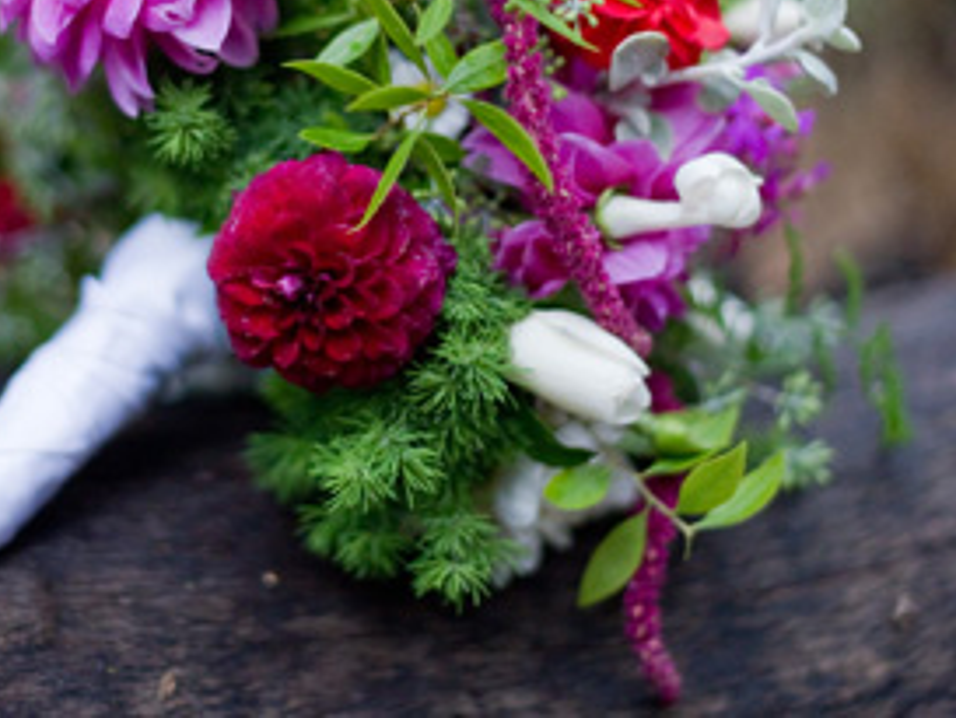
Camera distance of the white flower @ column 695, row 201?
Options: 74.8 cm | 118.7 cm | 47.1 cm
47.1 cm
Camera distance of the white ribbon wrap?
Options: 31.9 cm | 52.3 cm | 19.4 cm | 85.9 cm
52.3 cm
Camera distance of the red flower @ column 327, row 274?
Options: 46.2 cm | 23.5 cm
46.2 cm
Camera distance of the point at column 183, row 495?
Options: 80.2 cm | 54.8 cm
54.8 cm
Camera distance of the point at column 425, row 341?
Options: 26.1 cm | 48.1 cm | 14.2 cm
48.1 cm
Camera distance of the point at column 295, row 285?
Options: 46.1 cm | 86.9 cm | 24.5 cm | 163.9 cm
46.1 cm
